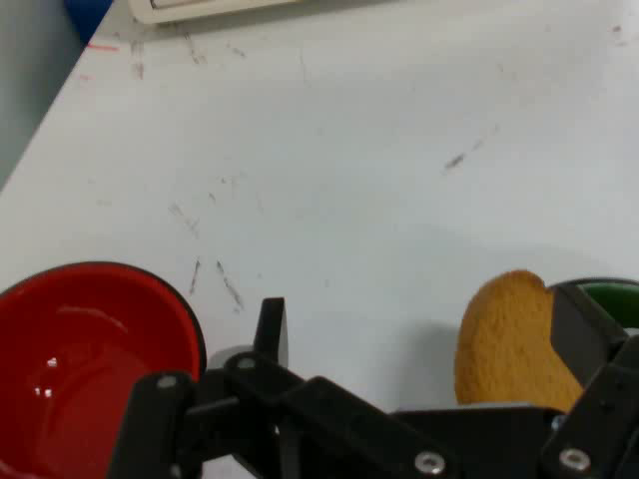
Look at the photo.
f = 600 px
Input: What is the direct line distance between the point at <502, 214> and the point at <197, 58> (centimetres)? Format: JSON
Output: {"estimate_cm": 29.8}
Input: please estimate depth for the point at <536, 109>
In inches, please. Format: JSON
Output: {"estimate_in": 18.2}
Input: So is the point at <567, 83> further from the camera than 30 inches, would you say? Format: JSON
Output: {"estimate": false}
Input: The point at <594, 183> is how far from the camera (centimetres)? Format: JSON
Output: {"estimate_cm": 41.7}
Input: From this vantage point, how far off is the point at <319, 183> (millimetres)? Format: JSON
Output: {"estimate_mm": 434}
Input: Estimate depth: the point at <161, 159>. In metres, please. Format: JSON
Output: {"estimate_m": 0.461}
